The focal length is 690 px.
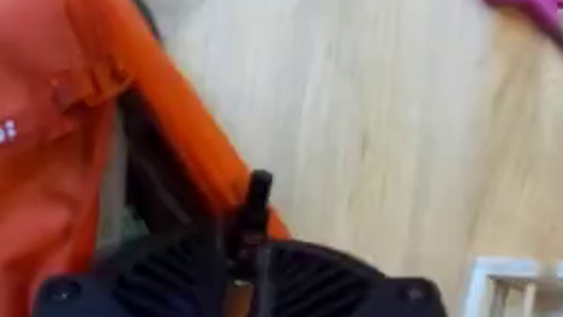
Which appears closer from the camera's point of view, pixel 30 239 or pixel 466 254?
pixel 30 239

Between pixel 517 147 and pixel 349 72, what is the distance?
13.3 centimetres

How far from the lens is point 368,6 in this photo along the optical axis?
36.9 cm

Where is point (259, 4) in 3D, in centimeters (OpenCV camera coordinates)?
(-1.1, -7.3, 33.2)

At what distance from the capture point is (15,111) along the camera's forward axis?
21.3cm

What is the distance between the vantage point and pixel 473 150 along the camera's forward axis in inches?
16.02

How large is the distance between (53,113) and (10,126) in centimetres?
1.6

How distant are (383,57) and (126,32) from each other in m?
0.201

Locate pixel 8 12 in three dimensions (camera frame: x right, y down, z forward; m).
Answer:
(-0.086, -0.046, 0.213)

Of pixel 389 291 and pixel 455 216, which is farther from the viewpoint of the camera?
pixel 455 216

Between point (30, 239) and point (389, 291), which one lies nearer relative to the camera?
point (389, 291)

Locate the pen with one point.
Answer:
(254, 212)

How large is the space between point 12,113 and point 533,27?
343mm

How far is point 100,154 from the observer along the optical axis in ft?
0.698

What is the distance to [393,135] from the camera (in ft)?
1.225

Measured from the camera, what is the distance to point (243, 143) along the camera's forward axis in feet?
1.051

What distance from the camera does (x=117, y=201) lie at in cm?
21.6

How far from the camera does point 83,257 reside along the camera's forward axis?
212 millimetres
